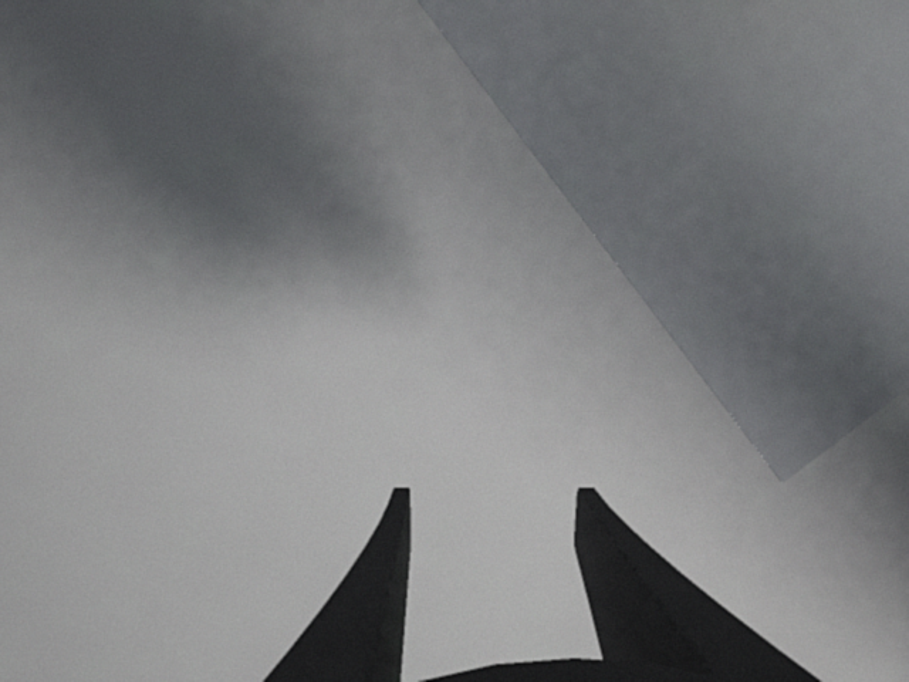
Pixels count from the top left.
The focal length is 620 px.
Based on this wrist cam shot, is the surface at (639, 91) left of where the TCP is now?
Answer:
No.
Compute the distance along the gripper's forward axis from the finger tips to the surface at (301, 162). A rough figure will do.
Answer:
Along the gripper's pointing direction, the surface at (301, 162) lies ahead of the fingertips by 11 cm.
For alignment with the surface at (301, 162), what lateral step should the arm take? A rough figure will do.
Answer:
Relative to the jaws, the side-to-side position of the surface at (301, 162) is 6 cm to the left.
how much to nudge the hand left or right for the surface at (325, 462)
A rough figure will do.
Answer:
Relative to the jaws, the side-to-side position of the surface at (325, 462) is 5 cm to the left.
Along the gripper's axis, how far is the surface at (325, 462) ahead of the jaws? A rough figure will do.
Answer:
The forward distance from the fingertips along the approach axis to the surface at (325, 462) is 9 cm.
